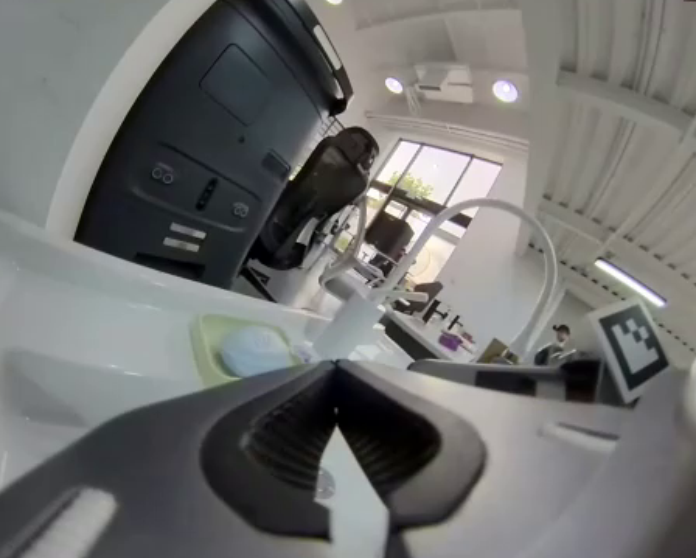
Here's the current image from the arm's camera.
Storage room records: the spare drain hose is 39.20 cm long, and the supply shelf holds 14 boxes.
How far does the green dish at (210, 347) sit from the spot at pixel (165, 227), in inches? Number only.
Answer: 15.7
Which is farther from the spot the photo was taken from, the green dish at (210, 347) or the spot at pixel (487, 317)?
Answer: spot at pixel (487, 317)
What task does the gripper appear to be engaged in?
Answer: The gripper appears to be working at a white sink, possibly handling the bar-shaped object in the dish.
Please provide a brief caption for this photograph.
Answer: Gripper at a white sink in a bright workspace
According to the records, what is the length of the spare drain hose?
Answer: The spare drain hose is 39.20 cm long.
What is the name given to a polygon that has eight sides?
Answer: An octagon
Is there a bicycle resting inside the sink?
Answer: No, there is no bicycle in the sink.
